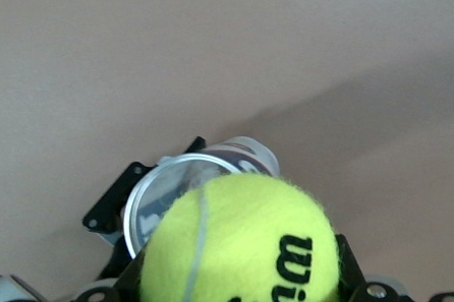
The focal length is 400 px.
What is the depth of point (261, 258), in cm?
10.8
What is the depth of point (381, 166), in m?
0.414
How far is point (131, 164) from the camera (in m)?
0.307
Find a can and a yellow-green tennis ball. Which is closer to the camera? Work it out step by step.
Can: at (179, 174), depth ≈ 23.1 cm
Yellow-green tennis ball: at (240, 268), depth ≈ 10.6 cm
Compare the depths: 10.6 < 23.1
Answer: yellow-green tennis ball
